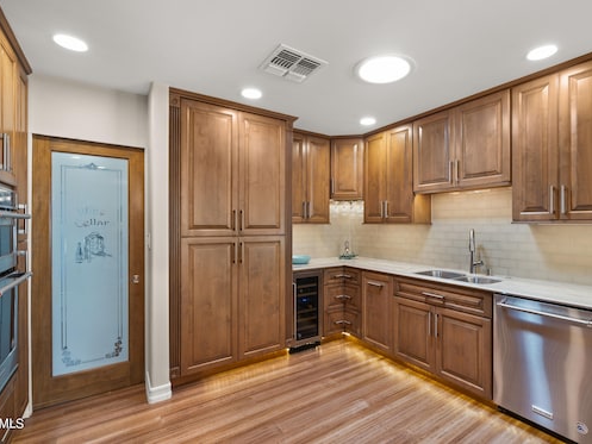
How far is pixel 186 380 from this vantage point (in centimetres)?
290

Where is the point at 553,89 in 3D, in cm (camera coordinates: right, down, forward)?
(183, -94, 206)

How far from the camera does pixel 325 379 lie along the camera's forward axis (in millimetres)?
2852

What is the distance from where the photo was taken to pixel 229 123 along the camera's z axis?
2.98 meters

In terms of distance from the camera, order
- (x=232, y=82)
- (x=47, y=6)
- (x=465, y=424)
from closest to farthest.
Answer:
(x=47, y=6)
(x=465, y=424)
(x=232, y=82)

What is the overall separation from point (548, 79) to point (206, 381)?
3.66 metres

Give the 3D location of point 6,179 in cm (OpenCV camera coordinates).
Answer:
(-165, -25, 203)

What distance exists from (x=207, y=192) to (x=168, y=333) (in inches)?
47.6

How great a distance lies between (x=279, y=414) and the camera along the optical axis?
2.37 meters

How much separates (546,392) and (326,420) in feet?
4.82

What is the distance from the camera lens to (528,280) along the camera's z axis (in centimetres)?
249

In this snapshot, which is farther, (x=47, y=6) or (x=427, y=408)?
(x=427, y=408)

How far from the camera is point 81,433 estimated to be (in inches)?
89.7

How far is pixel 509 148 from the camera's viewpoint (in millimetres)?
2361

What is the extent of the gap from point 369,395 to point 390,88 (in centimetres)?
253

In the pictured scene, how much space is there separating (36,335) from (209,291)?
4.06 feet

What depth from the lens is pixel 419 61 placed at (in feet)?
6.82

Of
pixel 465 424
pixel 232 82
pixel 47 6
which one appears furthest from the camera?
pixel 232 82

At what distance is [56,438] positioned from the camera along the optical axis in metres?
2.24

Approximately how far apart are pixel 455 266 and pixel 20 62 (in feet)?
12.6

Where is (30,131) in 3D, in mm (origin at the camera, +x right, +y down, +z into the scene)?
(-1911, -660, 2546)

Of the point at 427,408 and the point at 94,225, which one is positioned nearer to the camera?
the point at 427,408

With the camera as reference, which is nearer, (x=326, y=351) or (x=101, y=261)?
(x=101, y=261)
